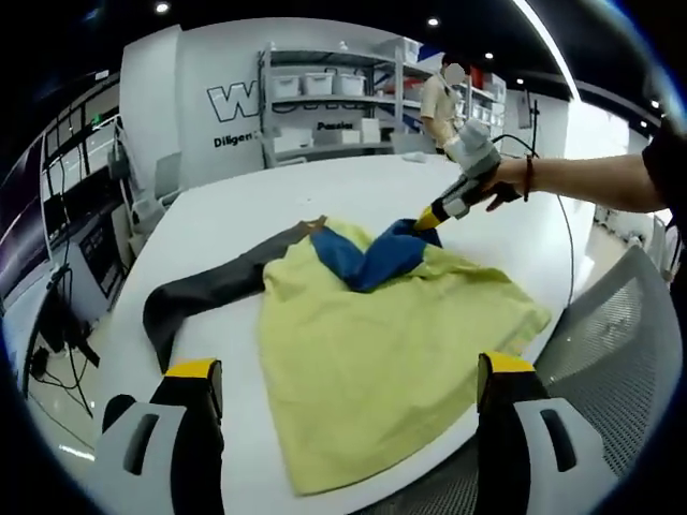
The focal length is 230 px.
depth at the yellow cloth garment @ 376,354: 9.2 inches
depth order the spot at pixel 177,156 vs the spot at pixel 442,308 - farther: the spot at pixel 177,156
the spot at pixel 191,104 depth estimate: 59.7 inches
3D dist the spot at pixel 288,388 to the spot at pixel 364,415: 3.1 inches
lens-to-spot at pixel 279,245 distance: 17.0 inches
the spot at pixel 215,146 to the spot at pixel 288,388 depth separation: 67.1 inches
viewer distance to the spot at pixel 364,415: 6.7 inches
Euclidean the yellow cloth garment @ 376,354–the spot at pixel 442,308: 4.9 inches
